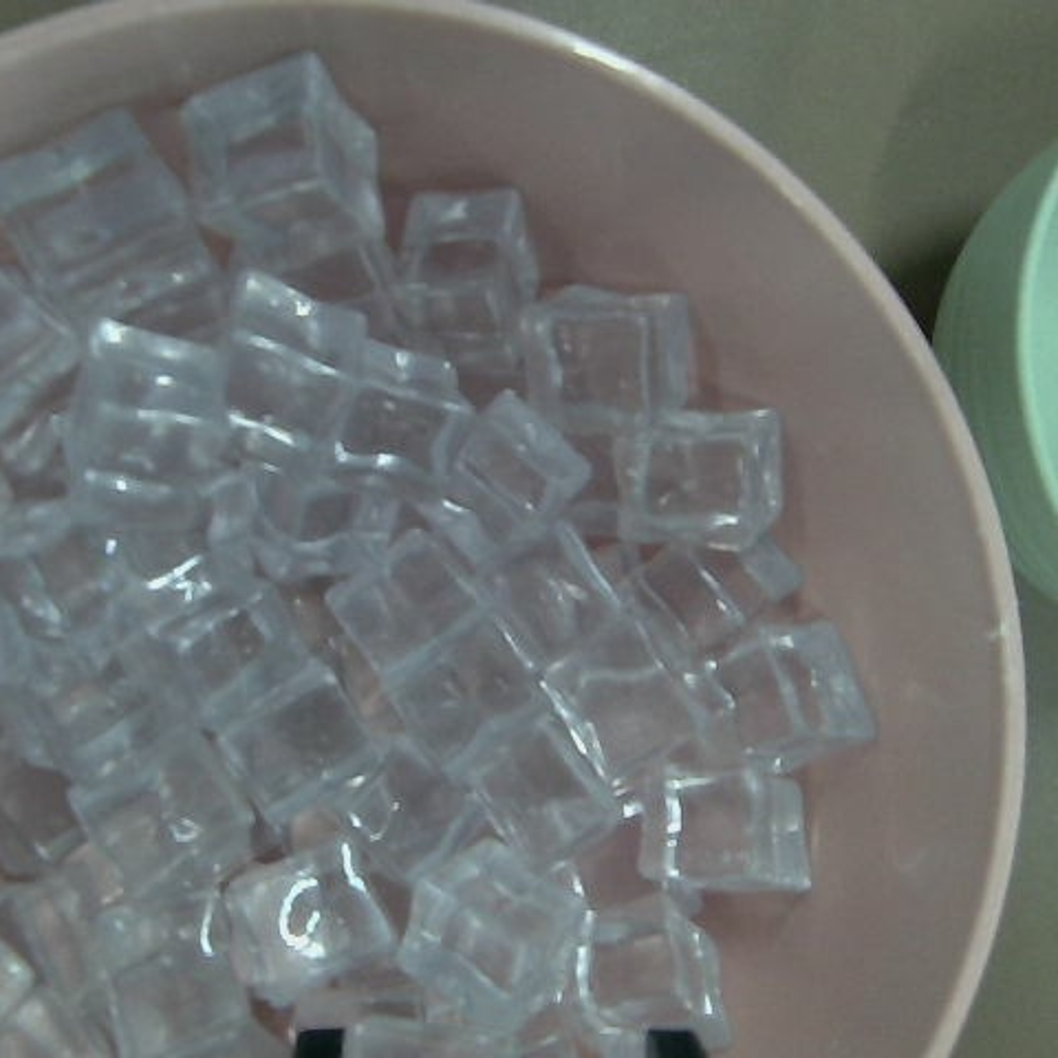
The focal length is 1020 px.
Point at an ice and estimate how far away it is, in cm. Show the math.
Location: (93, 210)
Opposite edges: (60, 137), (150, 329)
Apparent size = √((150 − 60)² + (329 − 137)²) = 212 px
Actual size ≈ 3.2 cm
Distance = focal length × actual size / apparent size = 1020 × 3.2 / 212 = 15.4 cm
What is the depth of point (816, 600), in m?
0.188
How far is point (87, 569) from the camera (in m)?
0.172
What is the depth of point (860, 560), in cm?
17.8
